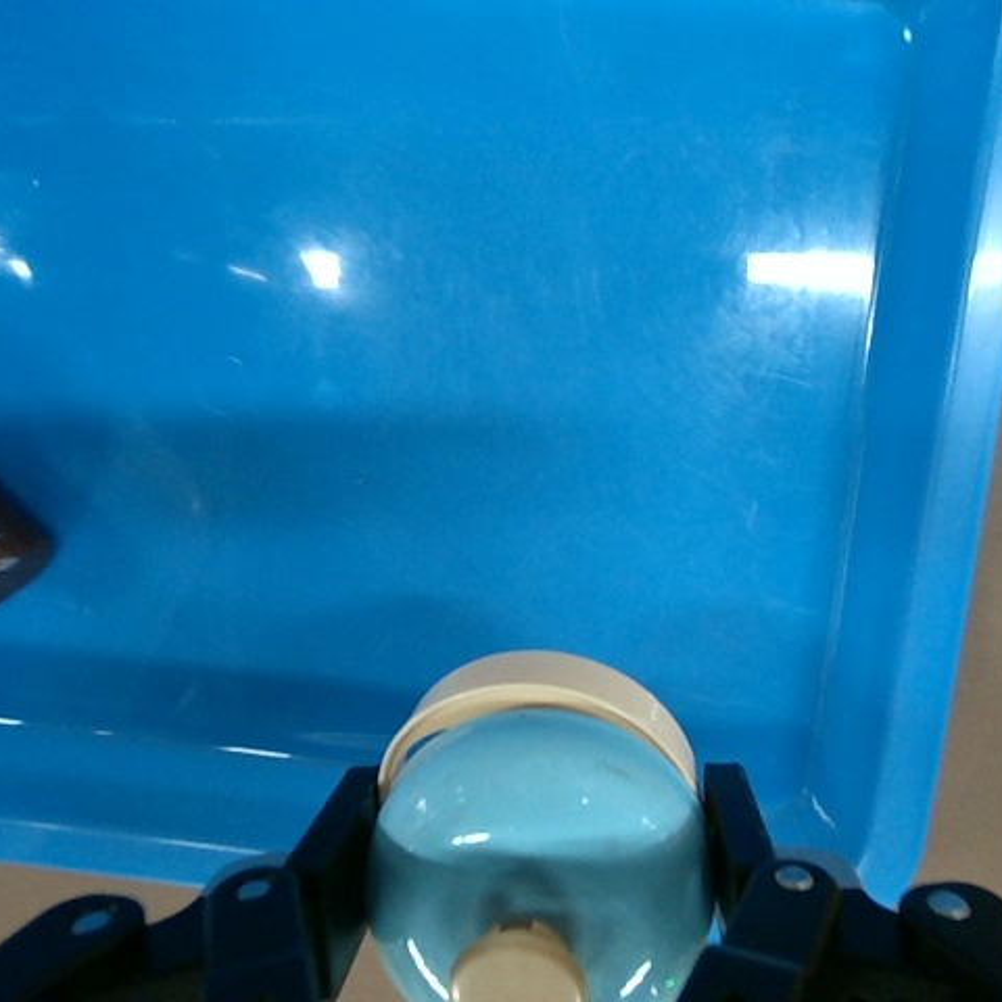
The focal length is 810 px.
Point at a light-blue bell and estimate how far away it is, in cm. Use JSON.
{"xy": [554, 877], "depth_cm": 11.6}
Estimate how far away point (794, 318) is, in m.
0.208
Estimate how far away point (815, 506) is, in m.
0.215
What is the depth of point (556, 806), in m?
0.120
